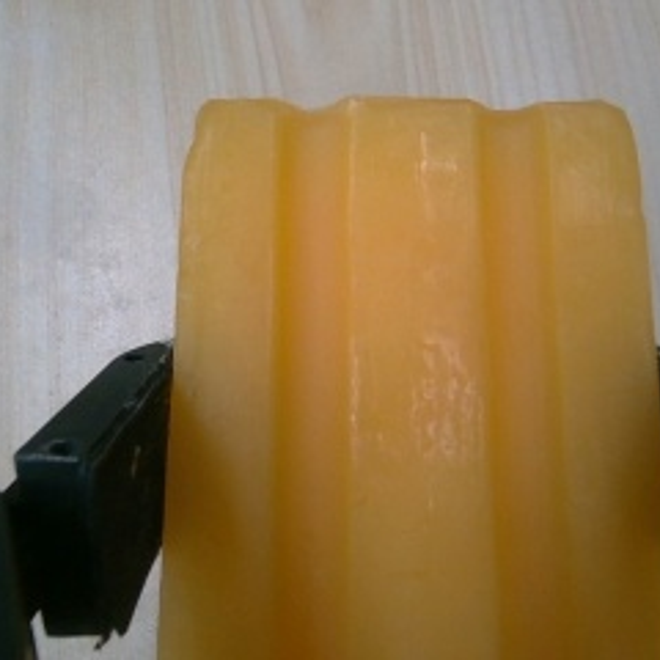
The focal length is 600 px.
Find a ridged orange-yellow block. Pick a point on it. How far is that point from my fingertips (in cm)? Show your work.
Where the fingertips would meet: pixel (392, 364), depth ≈ 11.2 cm
Ridged orange-yellow block: pixel (422, 507), depth ≈ 7.3 cm
Forward = object depth - fingertip depth = 7.3 - 11.2 = -3.9 cm
Right of the fingertips ≈ 0.1 cm
Down from the fingertips ≈ 1.5 cm
Total distance = √(forward² + right² + down²) = √((-3.9)² + 0.1² + 1.5²) = 4.2 cm
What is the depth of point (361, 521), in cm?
7.3
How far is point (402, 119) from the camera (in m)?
0.08
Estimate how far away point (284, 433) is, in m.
0.08
